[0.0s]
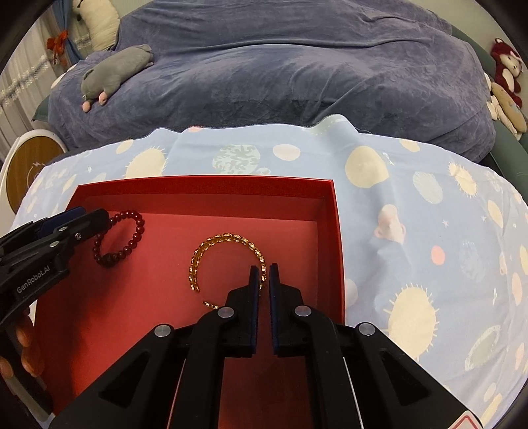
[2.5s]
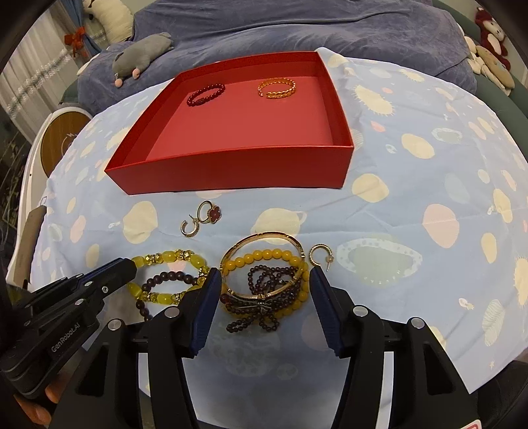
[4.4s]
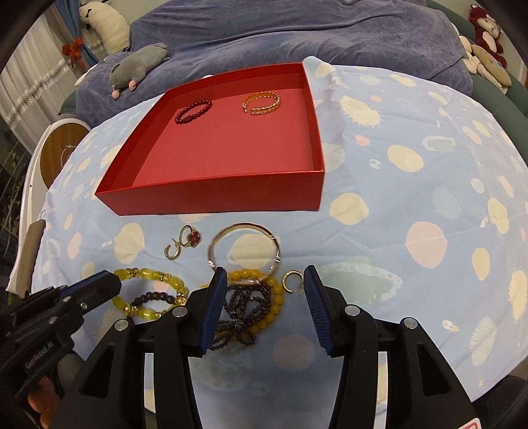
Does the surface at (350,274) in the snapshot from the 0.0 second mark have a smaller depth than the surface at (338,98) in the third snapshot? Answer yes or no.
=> yes
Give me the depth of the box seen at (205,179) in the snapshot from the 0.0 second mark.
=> 5.3 inches
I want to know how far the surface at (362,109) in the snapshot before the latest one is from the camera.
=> 8.0 inches
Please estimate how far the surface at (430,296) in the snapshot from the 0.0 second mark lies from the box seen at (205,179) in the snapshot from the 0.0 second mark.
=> 7.9 inches
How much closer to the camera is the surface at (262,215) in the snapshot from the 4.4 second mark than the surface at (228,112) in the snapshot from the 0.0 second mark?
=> 16.5 inches
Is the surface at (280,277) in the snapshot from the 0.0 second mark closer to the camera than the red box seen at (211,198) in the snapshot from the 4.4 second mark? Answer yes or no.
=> yes
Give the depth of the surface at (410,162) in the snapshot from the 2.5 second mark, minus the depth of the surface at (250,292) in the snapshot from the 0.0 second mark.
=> 2.9 inches
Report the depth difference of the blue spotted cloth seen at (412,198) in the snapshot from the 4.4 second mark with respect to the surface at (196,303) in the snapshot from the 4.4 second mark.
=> 2.9 inches
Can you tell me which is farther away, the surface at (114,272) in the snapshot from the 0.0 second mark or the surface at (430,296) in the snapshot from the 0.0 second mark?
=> the surface at (114,272) in the snapshot from the 0.0 second mark
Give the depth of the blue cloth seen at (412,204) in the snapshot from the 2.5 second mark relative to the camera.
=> 5.9 inches
